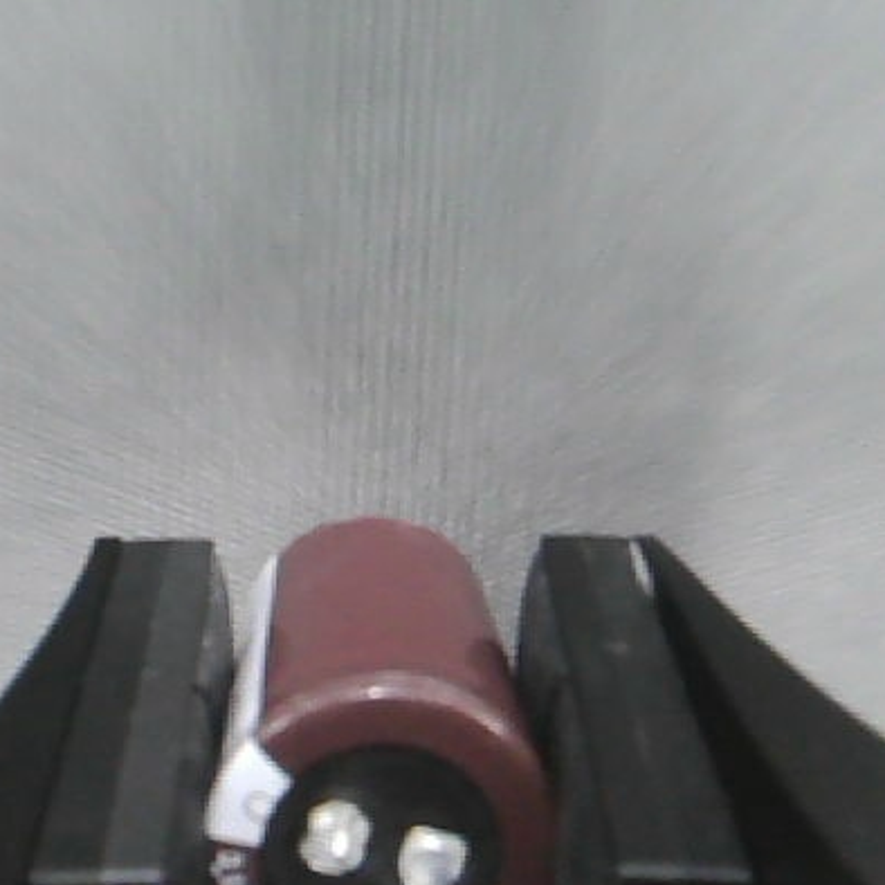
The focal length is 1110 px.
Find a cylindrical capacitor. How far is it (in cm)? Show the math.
Position in the image: (382, 773)
Opposite edges: (232, 707), (517, 707)
Apparent size = 517 - 232 = 285 px
Physical size ≈ 2.4 cm
Depth = focal length × physical size / apparent size = 1110 × 2.4 / 285 = 9.3 cm
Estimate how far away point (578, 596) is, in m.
0.098
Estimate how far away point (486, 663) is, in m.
0.097
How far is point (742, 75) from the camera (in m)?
0.181
